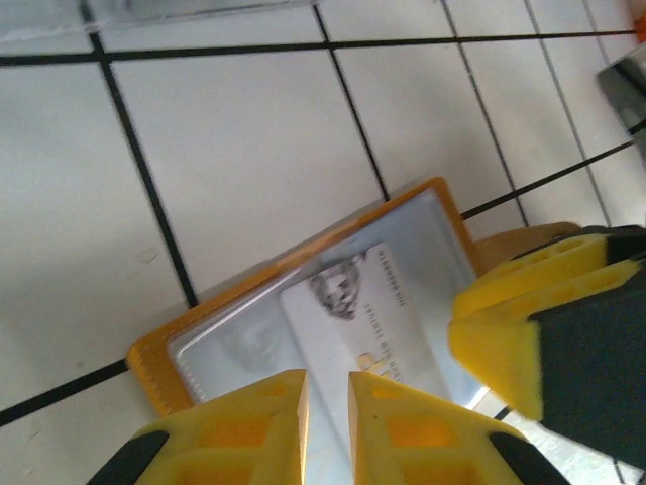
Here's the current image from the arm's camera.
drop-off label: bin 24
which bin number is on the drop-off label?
The label says bin 24.
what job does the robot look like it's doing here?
Handling a card in a clear holder
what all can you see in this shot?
A tan-edged clear holder with a white printed card, yellow and black gripper fingers, a white tiled surface with dark lines, and some partly visible items at the top and right edges.
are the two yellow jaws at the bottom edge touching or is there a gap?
They're slightly open, with a gap between the tips.
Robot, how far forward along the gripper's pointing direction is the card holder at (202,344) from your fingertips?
The axial distance from the jaws to the card holder at (202,344) is 31 mm.
